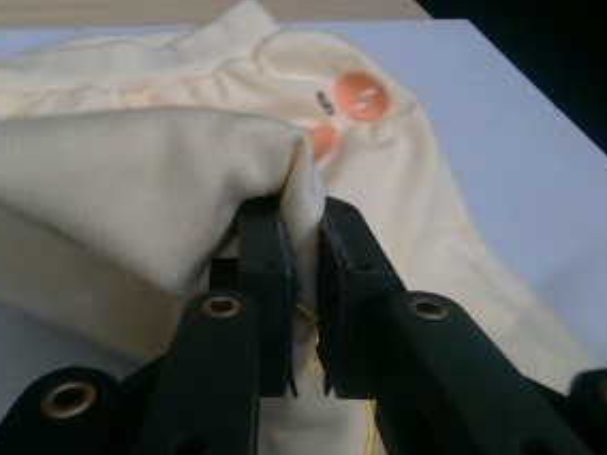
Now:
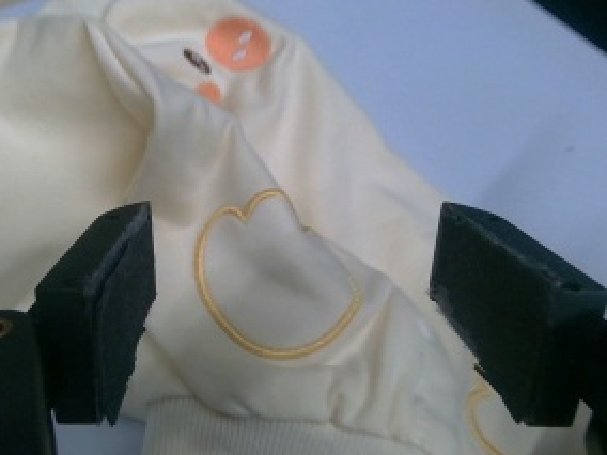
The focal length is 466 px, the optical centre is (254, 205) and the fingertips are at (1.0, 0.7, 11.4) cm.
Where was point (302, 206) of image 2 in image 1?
[392, 254]
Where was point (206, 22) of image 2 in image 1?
[339, 71]
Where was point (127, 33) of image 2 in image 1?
[275, 66]
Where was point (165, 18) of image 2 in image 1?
[309, 60]
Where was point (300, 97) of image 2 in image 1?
[407, 154]
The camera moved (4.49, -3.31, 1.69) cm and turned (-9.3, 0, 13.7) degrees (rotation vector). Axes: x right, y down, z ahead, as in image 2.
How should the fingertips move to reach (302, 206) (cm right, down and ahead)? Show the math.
In image 1: (392, 254)
Lens distortion: small
With the camera's turn undone = (392, 254) rotated by (9.3, 0, -13.7) degrees = (391, 145)
Shift in x = 391 − 302 = 89 px
Pixels from centre = 391 − 254 = 137 px
Depth = (focal length × move right − pixels from centre × move ahead) ÷ shift = (466 × 4.49 − 137 × 1.69) ÷ 89 = (2092.34 − 231.53) ÷ 89 = 1860.81 ÷ 89 = 20.9 cm
Right of the camera = (x − centre x) × depth ÷ focal length = (302 − 254) × 20.9 ÷ 466 = 2.2 cm
Down from the camera = (y − centre y) × depth ÷ focal length = (206 − 205) × 20.9 ÷ 466 = 0.0 cm
From the fingertips = (right, down, depth) − fingertips = (2.2, 0.0, 20.9) − (1.0, 0.7, 11.4) = (1.2, -0.7, 9.5) cm
Between the fingers? no
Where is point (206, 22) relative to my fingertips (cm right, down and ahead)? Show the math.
In image 1: (339, 71)
Lens distortion: small
With the camera's turn undone = (339, 71) rotated by (9.3, 0, -13.7) degrees = (299, -33)
Shift in x = 299 − 206 = 93 px
Pixels from centre = 299 − 254 = 45 px
Depth = (focal length × move right − pixels from centre × move ahead) ÷ shift = (466 × 4.49 − 45 × 1.69) ÷ 93 = (2092.34 − 76.05) ÷ 93 = 2016.29 ÷ 93 = 21.7 cm
Right of the camera = (x − centre x) × depth ÷ focal length = (206 − 254) × 21.7 ÷ 466 = -2.2 cm
Down from the camera = (y − centre y) × depth ÷ focal length = (22 − 205) × 21.7 ÷ 466 = -8.5 cm
From the fingertips = (right, down, depth) − fingertips = (-2.2, -8.5, 21.7) − (1.0, 0.7, 11.4) = (-3.2, -9.2, 10.3) cm
Between the fingers? no
